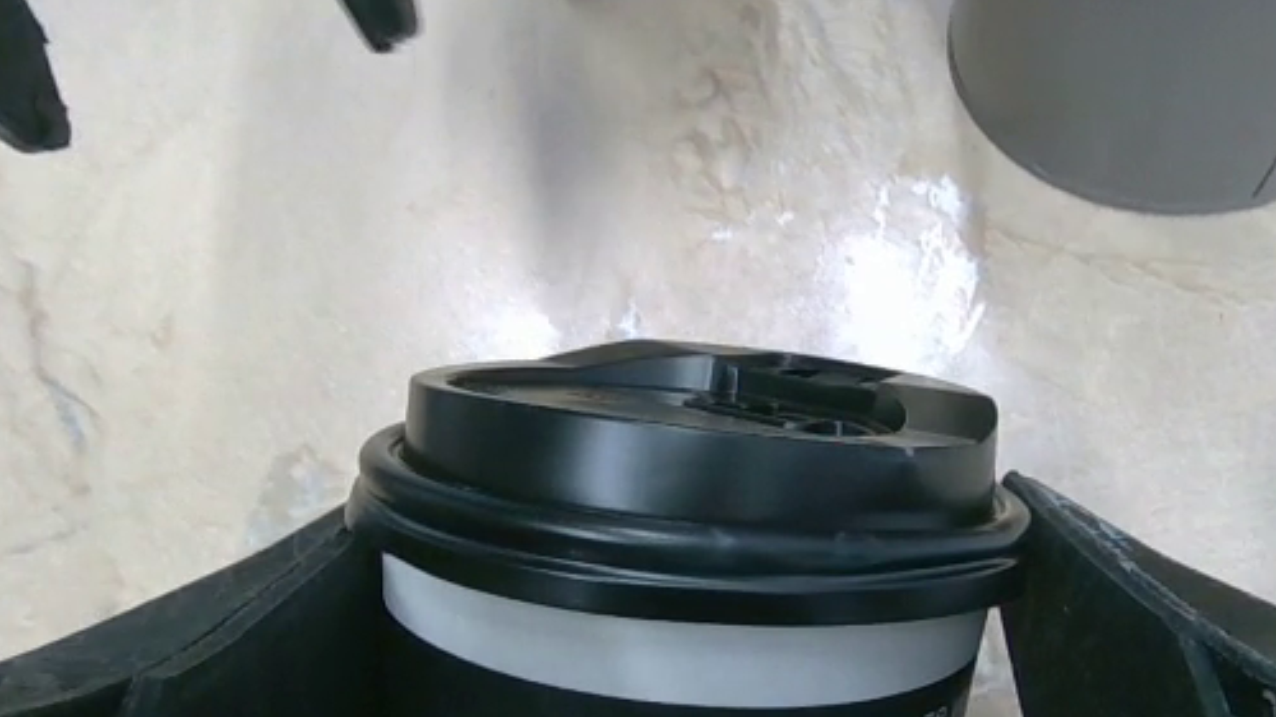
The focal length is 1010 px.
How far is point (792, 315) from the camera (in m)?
0.236
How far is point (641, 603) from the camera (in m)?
0.094
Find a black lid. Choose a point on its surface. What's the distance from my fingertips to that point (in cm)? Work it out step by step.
Where the fingertips would meet: pixel (712, 501), depth ≈ 14.9 cm
Black lid: pixel (677, 480), depth ≈ 9.9 cm
Ahead = object depth − fingertip depth = 9.9 − 14.9 = -5.0 cm
Right of the fingertips ≈ -0.3 cm
Down from the fingertips ≈ -0.8 cm
Total distance = √(ahead² + right² + down²) = √((-5.0)² + (-0.3)² + (-0.8)²) = 5.1 cm
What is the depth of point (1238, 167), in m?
0.214
